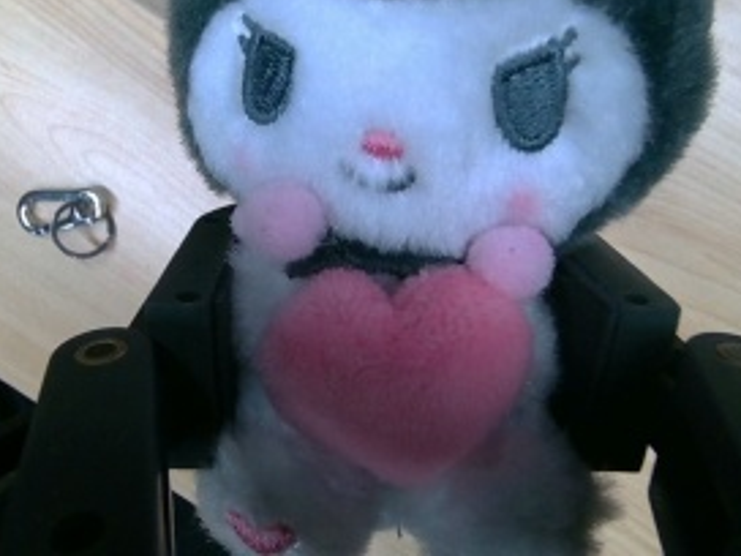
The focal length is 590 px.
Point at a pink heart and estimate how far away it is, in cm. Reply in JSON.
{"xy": [390, 358], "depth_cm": 7.2}
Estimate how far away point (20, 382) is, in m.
0.328
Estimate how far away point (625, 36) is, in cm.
6.6
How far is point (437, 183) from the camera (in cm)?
7.2
